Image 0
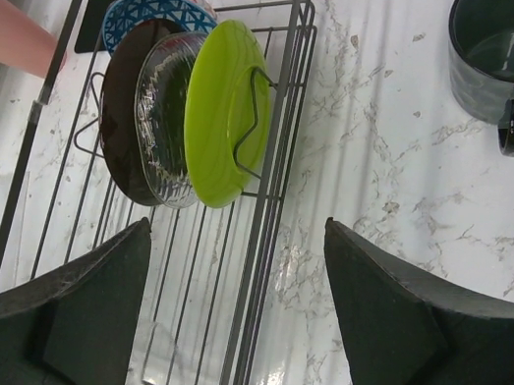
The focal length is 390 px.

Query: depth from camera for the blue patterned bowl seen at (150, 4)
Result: 0.313m.
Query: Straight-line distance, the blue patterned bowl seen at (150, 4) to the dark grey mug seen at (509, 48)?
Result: 0.291m.
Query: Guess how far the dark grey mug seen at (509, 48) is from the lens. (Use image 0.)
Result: 0.301m.
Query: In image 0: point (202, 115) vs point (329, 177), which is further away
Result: Point (329, 177).
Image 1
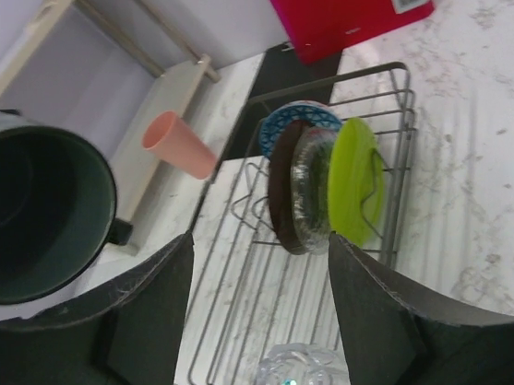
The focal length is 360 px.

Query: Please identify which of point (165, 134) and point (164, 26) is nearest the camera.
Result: Point (165, 134).
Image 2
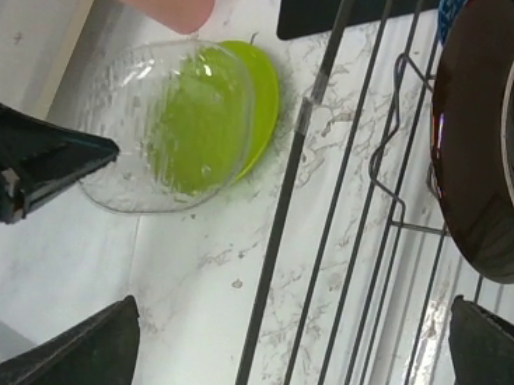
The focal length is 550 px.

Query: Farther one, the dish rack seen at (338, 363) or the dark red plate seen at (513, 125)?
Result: The dish rack.
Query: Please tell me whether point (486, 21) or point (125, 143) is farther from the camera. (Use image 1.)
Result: Point (125, 143).
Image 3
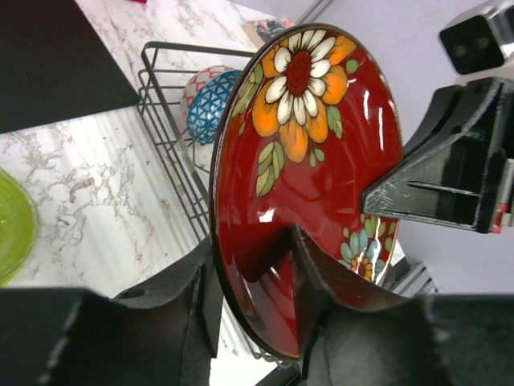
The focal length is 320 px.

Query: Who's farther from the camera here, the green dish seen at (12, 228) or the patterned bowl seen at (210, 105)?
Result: The patterned bowl.
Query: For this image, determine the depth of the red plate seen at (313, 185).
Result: 0.165m.
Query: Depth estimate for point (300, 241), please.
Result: 0.121m.
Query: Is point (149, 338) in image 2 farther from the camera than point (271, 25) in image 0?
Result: Yes.
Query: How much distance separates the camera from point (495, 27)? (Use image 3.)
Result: 0.212m.
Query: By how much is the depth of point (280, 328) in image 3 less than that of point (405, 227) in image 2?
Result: 0.239m.
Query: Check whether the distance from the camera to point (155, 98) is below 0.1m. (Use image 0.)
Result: No.
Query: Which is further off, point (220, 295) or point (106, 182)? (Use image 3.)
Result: Point (106, 182).
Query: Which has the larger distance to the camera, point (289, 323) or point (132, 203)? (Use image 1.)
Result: Point (132, 203).
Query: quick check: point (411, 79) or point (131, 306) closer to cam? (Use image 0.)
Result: Point (131, 306).
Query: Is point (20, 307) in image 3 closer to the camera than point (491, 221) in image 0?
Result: Yes.
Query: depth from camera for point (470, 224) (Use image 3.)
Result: 0.204m.
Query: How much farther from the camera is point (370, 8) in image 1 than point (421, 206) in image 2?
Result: 0.197m.
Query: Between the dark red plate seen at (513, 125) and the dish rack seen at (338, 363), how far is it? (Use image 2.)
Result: 0.221m.
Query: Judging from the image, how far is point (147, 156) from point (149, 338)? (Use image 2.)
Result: 0.175m.
